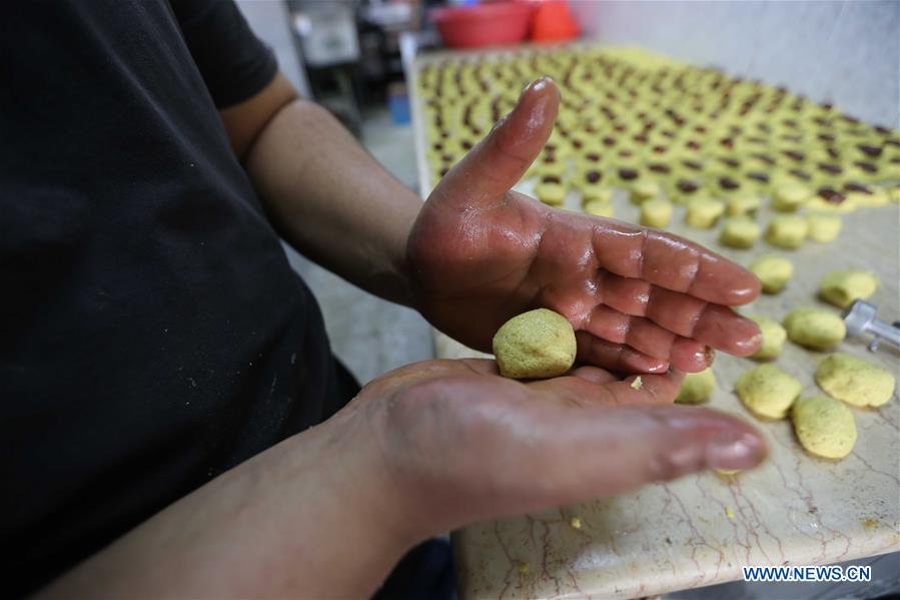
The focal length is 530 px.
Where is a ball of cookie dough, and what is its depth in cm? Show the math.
Position in the image: (535, 346)
Opposite edges: (494, 354), (574, 337)
Apparent span = sqrt((574 - 494)**2 + (354 - 337)**2) = 82 px
True span ~ 4.0 cm
Distance = focal length * true span / apparent span = 530 * 4.0 / 82 = 25.9 cm
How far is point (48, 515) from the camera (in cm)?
19.5
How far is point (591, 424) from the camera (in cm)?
18.1
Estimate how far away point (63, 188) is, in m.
0.21
